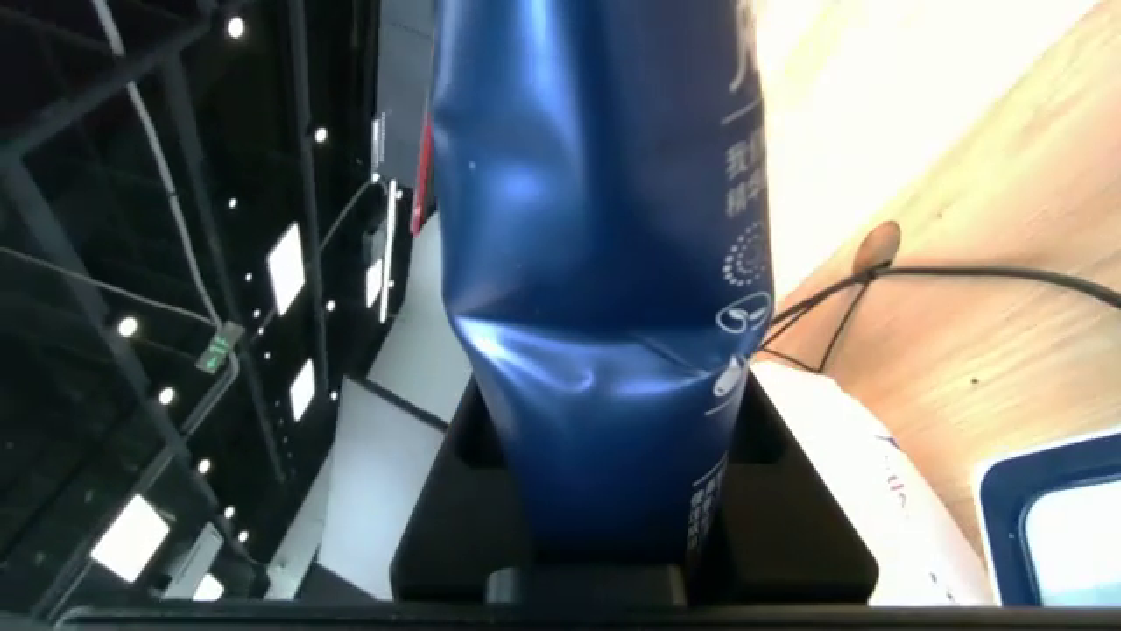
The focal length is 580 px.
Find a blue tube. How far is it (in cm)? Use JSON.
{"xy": [596, 246], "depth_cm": 5.2}
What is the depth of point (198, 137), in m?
3.02
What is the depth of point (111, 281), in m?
2.88
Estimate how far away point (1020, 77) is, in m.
0.35
